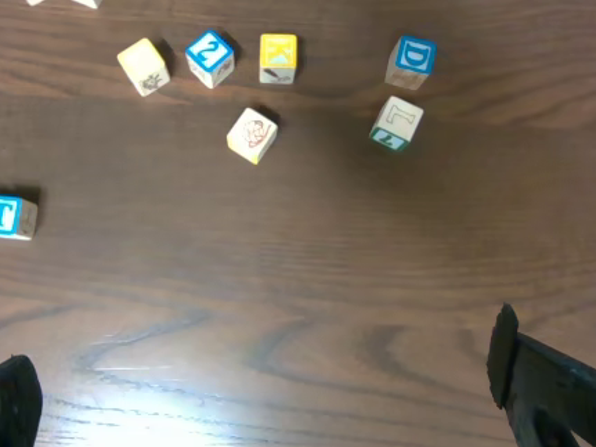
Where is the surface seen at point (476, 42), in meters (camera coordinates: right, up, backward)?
(0.163, 0.167, -0.427)

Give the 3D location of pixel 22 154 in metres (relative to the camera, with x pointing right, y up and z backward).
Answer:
(-0.238, 0.060, -0.365)

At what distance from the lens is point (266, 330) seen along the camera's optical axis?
1.203 feet

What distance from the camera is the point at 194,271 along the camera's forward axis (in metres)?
0.367

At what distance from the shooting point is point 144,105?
38.3cm

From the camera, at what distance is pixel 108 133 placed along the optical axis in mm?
376

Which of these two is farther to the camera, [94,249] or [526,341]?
[94,249]

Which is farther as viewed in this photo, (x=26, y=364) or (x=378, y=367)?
(x=378, y=367)

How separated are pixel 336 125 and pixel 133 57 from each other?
181 mm

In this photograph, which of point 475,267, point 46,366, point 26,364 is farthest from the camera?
point 475,267

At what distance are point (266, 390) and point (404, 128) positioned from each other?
0.786 feet

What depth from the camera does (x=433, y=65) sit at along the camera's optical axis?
1.374 feet

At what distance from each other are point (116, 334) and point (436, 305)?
26.4 centimetres

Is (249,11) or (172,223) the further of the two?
(249,11)

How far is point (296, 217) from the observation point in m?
0.383

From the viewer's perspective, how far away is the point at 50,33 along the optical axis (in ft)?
1.257

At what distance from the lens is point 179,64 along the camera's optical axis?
39.2 cm

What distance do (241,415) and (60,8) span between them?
0.391m

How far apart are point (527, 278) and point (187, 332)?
0.289 meters

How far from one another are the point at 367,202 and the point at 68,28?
1.018 ft

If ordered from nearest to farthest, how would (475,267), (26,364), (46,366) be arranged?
(26,364) → (46,366) → (475,267)

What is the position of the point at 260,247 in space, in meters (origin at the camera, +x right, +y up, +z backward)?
(-0.032, -0.020, -0.376)

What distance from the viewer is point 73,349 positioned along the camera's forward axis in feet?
1.139
